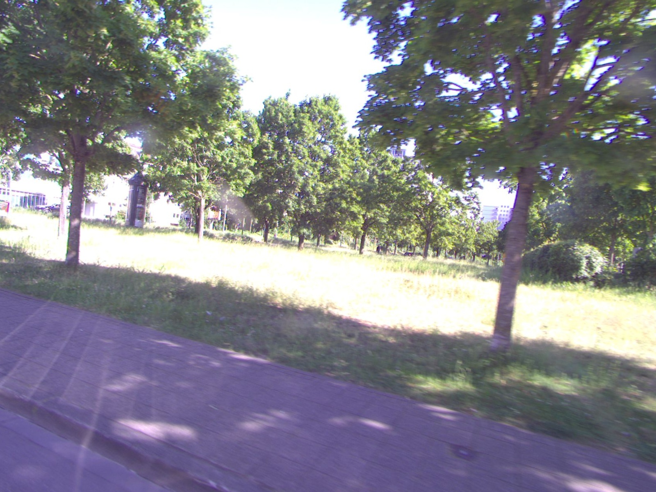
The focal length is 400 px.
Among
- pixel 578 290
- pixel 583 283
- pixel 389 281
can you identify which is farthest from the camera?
pixel 583 283

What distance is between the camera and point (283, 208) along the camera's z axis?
120 feet

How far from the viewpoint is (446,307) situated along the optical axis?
10.6m

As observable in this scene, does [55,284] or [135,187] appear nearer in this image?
[55,284]

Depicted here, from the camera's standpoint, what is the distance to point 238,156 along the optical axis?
25.3m

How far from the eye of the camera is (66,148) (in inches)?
339

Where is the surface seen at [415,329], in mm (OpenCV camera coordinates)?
(1514, 1408, 7026)

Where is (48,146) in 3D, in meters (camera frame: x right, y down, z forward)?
(-6.74, -2.31, 9.76)

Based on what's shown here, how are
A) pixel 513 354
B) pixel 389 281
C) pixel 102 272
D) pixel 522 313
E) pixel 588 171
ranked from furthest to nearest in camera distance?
pixel 389 281, pixel 522 313, pixel 102 272, pixel 513 354, pixel 588 171

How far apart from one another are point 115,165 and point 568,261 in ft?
61.3

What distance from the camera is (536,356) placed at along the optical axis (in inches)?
206

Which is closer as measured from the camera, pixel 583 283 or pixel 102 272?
pixel 102 272

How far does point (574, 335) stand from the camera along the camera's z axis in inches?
330

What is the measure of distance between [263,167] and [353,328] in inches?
1061

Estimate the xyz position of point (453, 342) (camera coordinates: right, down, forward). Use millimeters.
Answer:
(2020, 1503, 6495)

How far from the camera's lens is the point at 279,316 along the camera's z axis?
6862mm

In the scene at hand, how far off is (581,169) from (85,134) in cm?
833

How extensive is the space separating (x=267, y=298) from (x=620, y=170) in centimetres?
589

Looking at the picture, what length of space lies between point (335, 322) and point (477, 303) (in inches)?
271

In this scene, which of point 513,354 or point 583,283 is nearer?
point 513,354

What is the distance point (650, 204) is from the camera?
18529 millimetres

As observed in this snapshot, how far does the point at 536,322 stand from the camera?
9567mm

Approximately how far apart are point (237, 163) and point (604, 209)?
23048 millimetres
